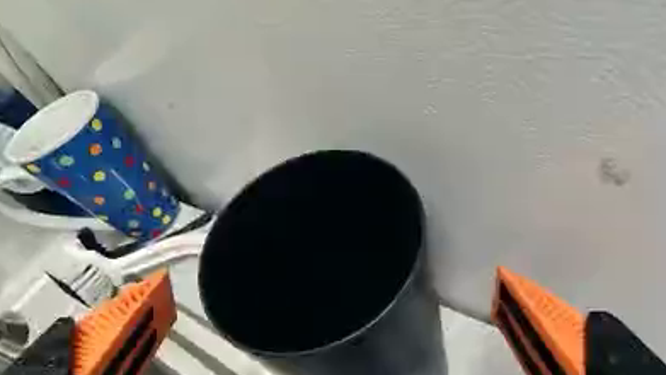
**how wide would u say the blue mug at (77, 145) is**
Around 3.6 in.

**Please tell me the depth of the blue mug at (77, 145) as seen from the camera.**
Around 13.0 in.

